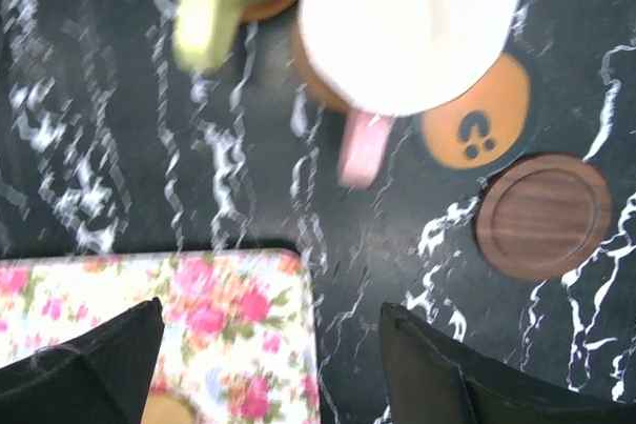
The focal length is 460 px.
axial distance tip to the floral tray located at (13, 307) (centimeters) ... 12.4
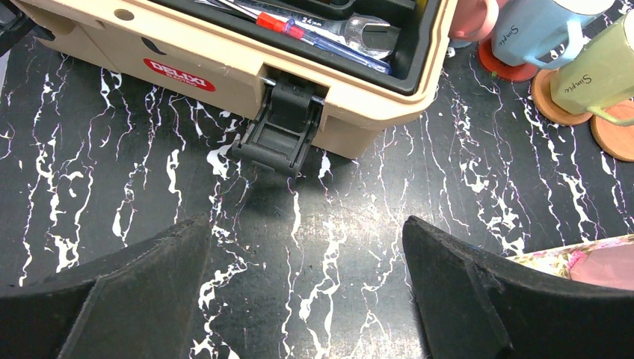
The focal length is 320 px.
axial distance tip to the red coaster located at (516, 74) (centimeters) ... 31.3
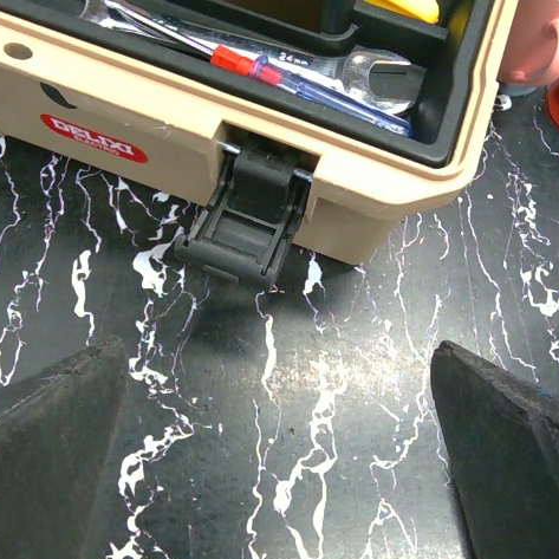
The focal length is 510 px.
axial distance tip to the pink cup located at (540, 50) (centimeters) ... 30.9
